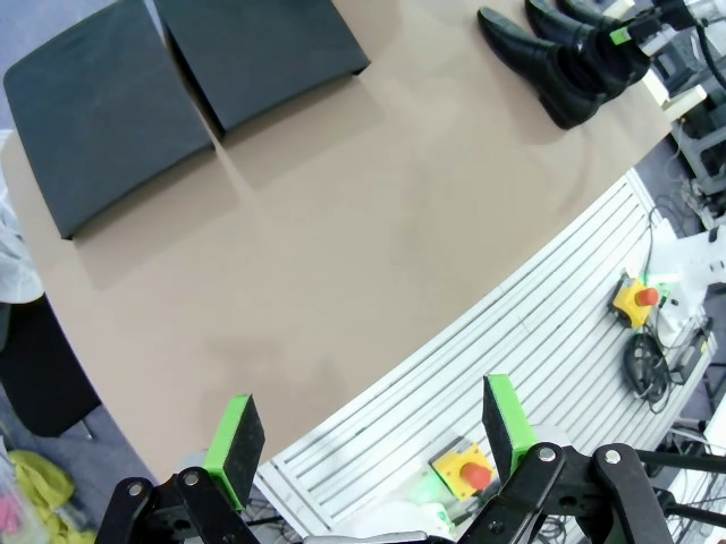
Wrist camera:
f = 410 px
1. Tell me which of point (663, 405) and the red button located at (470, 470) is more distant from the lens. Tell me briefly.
I think point (663, 405).
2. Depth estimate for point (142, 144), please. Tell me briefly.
The depth is 0.402 m.
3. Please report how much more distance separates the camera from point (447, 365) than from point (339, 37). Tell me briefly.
Depth difference is 0.194 m.
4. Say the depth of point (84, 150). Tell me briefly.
The depth is 0.378 m.
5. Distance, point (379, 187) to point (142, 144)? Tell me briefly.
The distance is about 0.305 m.
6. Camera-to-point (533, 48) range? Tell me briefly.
Around 0.563 m.
